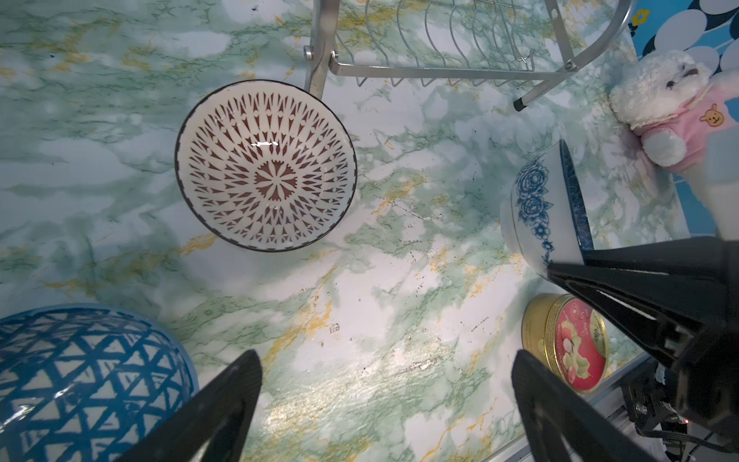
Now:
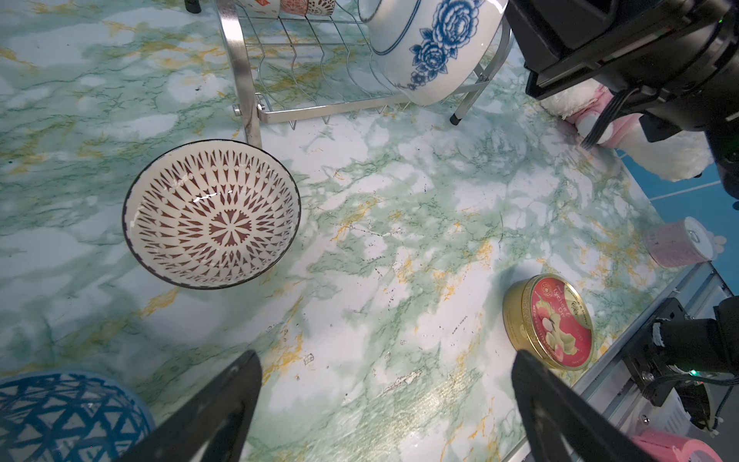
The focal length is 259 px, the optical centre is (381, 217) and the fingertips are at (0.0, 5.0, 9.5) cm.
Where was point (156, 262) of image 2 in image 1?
[205, 210]
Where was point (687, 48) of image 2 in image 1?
out of view
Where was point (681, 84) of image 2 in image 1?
out of view
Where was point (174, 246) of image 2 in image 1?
[220, 191]
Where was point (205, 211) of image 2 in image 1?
[253, 157]
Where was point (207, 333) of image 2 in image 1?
[242, 284]
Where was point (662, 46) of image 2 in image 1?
out of view
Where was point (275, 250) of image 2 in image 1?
[322, 218]
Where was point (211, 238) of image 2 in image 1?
[255, 188]
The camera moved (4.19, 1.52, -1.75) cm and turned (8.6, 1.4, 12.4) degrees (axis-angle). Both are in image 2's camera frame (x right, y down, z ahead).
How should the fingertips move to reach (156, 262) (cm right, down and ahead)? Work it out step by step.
Match in image 1: (205, 210)
Lens distortion: small
Without the rotation = (205, 210) rotated by (-8.6, -1.4, -12.4) degrees = (199, 289)
Parallax in x = 199 − 156 = 43 px
Pixels from centre = 199 − 381 = -182 px
Depth = (focal length × move right − pixels from centre × move ahead) ÷ parallax = (259 × 4.19 − (-182) × (-1.75)) ÷ 43 = (1085.21 − 318.5) ÷ 43 = 766.71 ÷ 43 = 17.8 cm
Right of the camera = (x − centre x) × depth ÷ focal length = (156 − 381) × 17.8 ÷ 259 = -15.5 cm
Down from the camera = (y − centre y) × depth ÷ focal length = (262 − 217) × 17.8 ÷ 259 = 3.1 cm
Offset = (right, down, depth) − fingertips = (-15.5, 3.1, 17.8) − (0.0, 5.0, 9.5) = (-15.5, -1.9, 8.3) cm
If I closed now, would that point be between the fingertips? no
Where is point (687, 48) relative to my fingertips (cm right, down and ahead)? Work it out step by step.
Match in image 1: out of view, so can't triangulate
Depth ≈ 13.4 cm
Right of the camera ≈ 16.0 cm
Down from the camera ≈ -8.2 cm
Offset = (right, down, depth) − fingertips = (16.0, -8.2, 13.4) − (0.0, 5.0, 9.5) = (16.0, -13.2, 3.9) cm
If I closed now, would that point be between the fingertips? no
